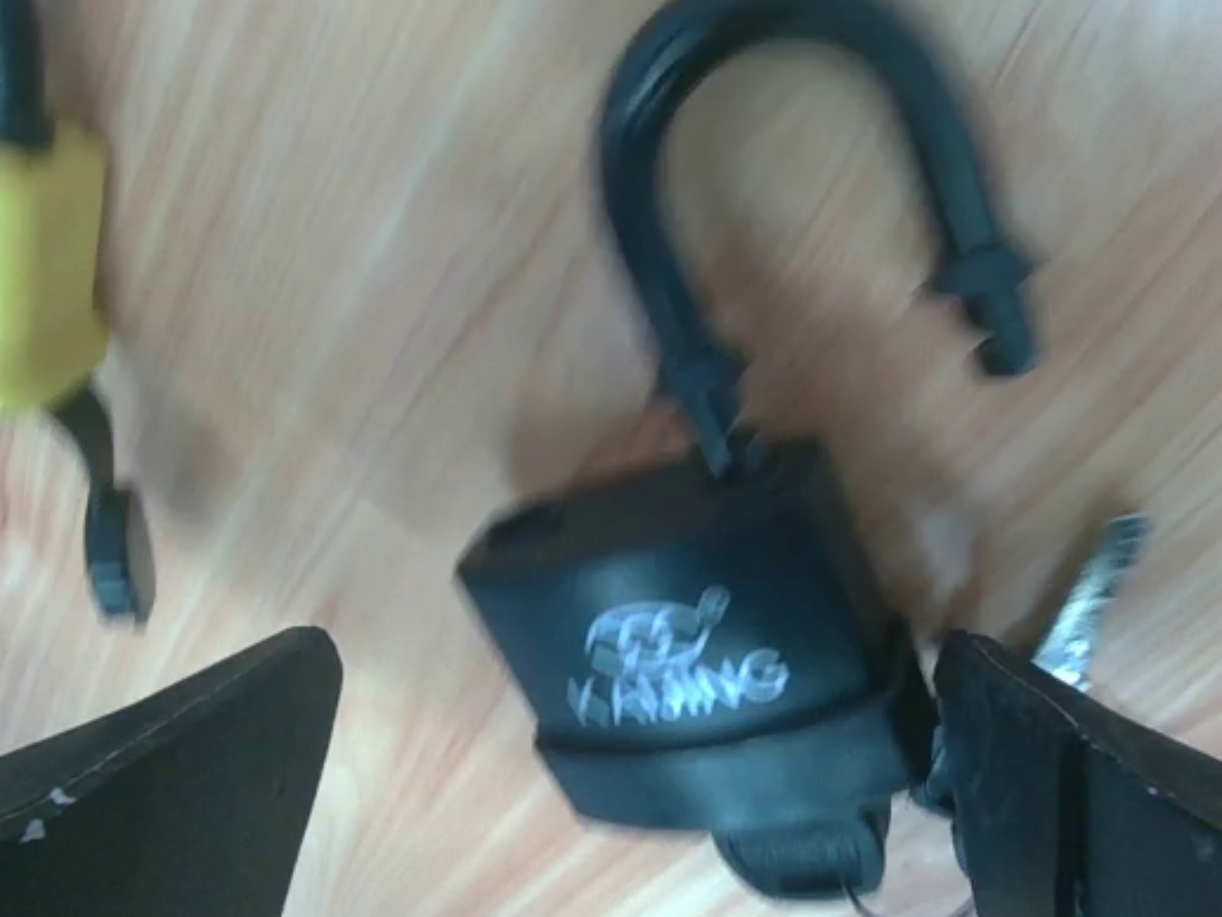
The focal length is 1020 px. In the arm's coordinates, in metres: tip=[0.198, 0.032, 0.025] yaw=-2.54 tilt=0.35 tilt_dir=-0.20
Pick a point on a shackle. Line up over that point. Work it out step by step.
Shackle: at (698, 27)
Spot straight below the gripper: (623, 653)
Error right in the picture ≈ 0.008 m
Error up in the picture ≈ 0.083 m
Picture right, in the arm's axes = (cos(yaw), sin(yaw)) = (cos(-2.54), sin(-2.54)) = (-0.824, -0.566)
Picture up, in the arm's axes = (-sin(yaw), cos(yaw)) = (0.566, -0.824)
Move = error right · picture right + error up · picture up = 0.008 · (-0.824, -0.566) + 0.083 · (0.566, -0.824) = (0.040, -0.073) m
Target = tip + move = (0.198, 0.032) + (0.040, -0.073) = (0.238, -0.041) m
Length of the move = √(0.040² + (-0.073)²) = 0.083 m
Lined up before moving (within 0.02 m)? 0.083 ≥ 0.02, so no
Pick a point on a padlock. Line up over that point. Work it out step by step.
Padlock: at (698, 629)
Spot straight below the gripper: (623, 653)
Error right in the picture ≈ 0.013 m
Error up in the picture ≈ 0.018 m
Picture right, in the arm's axes = (cos(yaw), sin(yaw)) = (cos(-2.54), sin(-2.54)) = (-0.824, -0.566)
Picture up, in the arm's axes = (-sin(yaw), cos(yaw)) = (0.566, -0.824)
Move = error right · picture right + error up · picture up = 0.013 · (-0.824, -0.566) + 0.018 · (0.566, -0.824) = (-0.001, -0.022) m
Target = tip + move = (0.198, 0.032) + (-0.001, -0.022) = (0.197, 0.010) m
Length of the move = √((-0.001)² + (-0.022)²) = 0.022 m
Lined up before moving (within 0.02 m)? 0.022 ≥ 0.02, so no
